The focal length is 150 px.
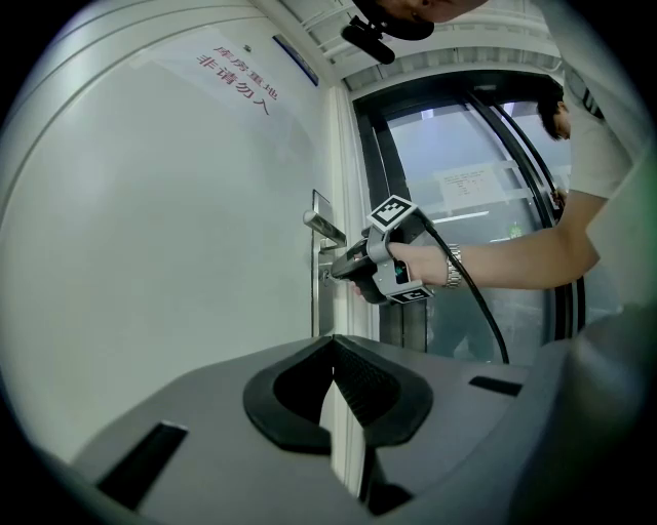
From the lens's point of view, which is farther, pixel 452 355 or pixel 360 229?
pixel 452 355

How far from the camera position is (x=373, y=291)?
259 millimetres

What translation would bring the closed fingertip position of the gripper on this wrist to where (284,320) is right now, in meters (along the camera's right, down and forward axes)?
(-0.077, 0.039, 0.121)

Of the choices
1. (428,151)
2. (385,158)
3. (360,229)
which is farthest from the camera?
(385,158)

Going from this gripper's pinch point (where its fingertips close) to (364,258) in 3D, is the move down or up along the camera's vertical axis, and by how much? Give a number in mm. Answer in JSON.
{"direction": "up", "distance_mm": 59}

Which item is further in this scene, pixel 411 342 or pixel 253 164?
pixel 411 342

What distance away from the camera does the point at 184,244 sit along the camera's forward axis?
0.125 m

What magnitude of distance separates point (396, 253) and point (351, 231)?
0.711 ft

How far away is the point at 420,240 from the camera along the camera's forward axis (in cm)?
23.2

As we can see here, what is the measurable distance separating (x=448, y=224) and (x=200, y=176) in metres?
0.840

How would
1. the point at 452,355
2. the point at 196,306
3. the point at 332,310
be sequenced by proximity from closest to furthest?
the point at 196,306, the point at 332,310, the point at 452,355

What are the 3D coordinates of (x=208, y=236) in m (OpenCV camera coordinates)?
(-0.136, -0.029, 0.149)

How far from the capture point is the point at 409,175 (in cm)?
72.9

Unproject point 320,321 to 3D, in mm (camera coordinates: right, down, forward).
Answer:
(-16, 118, 296)

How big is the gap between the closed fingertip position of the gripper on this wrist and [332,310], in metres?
0.230

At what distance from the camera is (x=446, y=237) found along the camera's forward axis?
0.599 meters

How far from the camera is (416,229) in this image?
228 mm

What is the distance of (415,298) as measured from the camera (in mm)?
198

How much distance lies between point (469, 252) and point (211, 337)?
1.124 ft

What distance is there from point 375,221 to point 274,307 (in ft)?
0.671

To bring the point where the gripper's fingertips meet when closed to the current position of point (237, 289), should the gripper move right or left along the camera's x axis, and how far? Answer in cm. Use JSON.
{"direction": "left", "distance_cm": 12.0}

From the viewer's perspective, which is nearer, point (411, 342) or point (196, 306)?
point (196, 306)

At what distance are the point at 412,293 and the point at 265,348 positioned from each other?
21.2 centimetres

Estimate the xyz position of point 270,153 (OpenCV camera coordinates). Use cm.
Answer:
(-10.5, -19.7, 23.7)

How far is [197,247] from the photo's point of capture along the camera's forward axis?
13.8cm

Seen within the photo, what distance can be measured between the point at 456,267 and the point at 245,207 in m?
0.300

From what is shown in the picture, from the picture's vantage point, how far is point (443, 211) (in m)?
0.615
